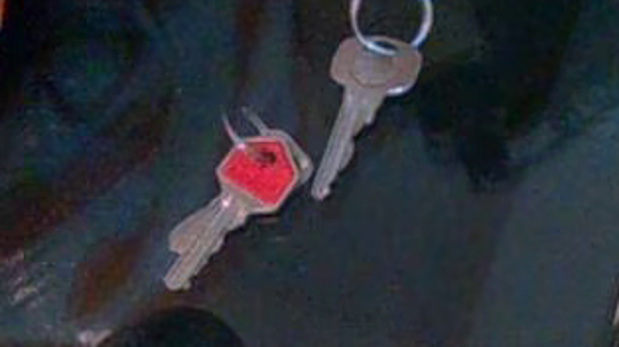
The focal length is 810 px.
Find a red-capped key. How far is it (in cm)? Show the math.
Position in the image: (265, 166)
Endpoints: (171, 249), (281, 132)
Size in the image = sqrt((281 - 171)^2 + (249 - 132)^2) = 161 px
Real size ≈ 4.7 cm
Depth = focal length * real size / size in the image = 810 * 4.7 / 161 = 23.6 cm
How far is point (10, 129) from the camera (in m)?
0.253
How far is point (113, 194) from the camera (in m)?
0.247
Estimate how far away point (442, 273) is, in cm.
24.0
